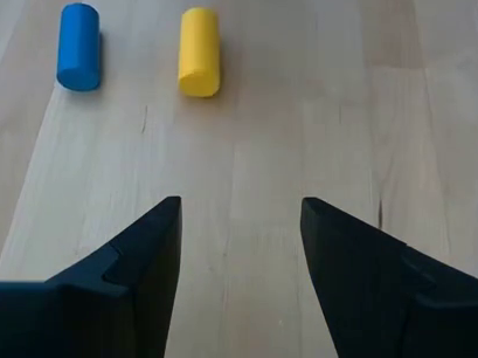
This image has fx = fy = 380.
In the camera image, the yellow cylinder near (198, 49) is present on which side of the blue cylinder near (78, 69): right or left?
right

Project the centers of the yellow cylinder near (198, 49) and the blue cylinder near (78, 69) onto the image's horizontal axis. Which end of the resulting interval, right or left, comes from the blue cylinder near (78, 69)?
left

